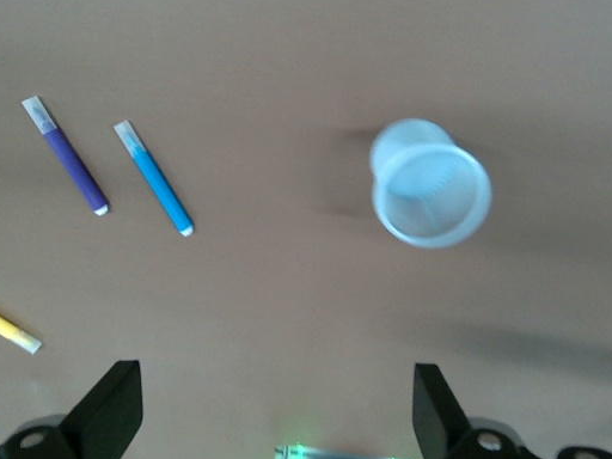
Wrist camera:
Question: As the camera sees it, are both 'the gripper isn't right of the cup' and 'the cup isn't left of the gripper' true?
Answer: yes

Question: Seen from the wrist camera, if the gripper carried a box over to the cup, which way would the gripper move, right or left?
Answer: right

